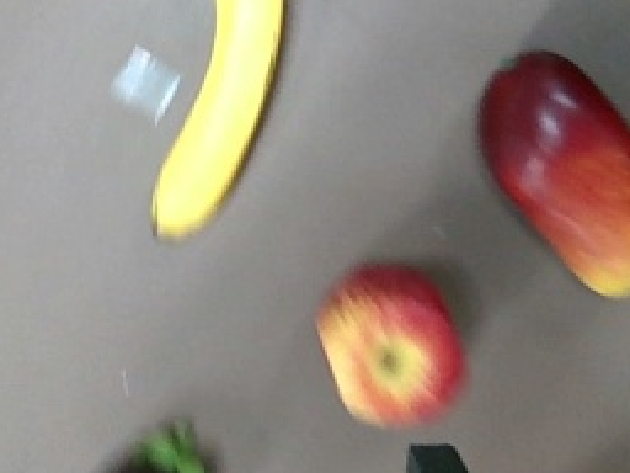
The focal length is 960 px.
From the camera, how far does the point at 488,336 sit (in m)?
0.515

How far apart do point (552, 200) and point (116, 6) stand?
0.231 metres

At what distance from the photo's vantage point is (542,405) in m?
0.524

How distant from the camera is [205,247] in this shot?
503mm

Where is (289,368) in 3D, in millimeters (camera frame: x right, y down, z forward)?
(-15, 68, 519)

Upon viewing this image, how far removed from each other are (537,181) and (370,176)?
8.7 cm

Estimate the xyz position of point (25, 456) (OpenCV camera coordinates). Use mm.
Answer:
(-160, 121, 530)

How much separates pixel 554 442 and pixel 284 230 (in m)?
0.178

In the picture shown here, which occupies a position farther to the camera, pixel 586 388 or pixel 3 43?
pixel 586 388

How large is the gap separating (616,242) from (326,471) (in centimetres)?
19.5

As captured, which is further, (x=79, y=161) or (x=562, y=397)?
(x=562, y=397)

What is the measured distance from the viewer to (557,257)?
505 millimetres

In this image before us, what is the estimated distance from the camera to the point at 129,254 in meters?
0.503

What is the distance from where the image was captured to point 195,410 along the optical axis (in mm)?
524

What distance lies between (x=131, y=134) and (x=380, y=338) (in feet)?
0.529

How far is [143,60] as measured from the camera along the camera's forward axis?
0.478 metres

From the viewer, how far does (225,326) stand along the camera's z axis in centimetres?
51.3

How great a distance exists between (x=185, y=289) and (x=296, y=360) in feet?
0.227

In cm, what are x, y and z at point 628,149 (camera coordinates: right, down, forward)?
(13.9, -4.0, 44.6)

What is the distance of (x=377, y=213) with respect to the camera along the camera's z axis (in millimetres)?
499

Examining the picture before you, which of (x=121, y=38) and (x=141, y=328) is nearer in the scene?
(x=121, y=38)
